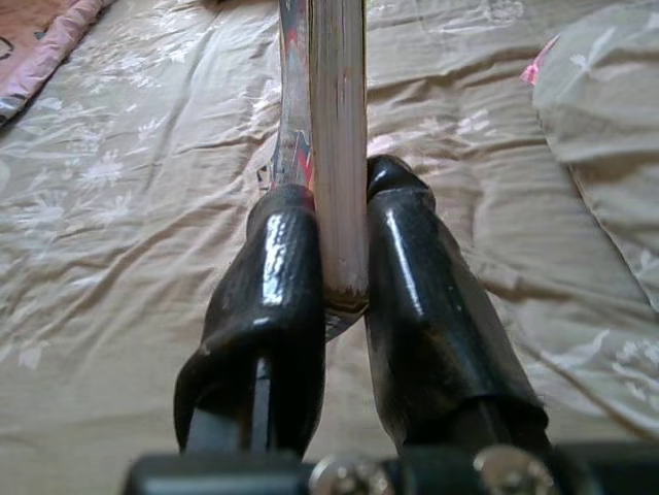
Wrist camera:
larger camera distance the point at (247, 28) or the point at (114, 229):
point at (247, 28)
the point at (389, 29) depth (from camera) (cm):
70.1
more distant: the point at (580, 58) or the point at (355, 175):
point at (580, 58)
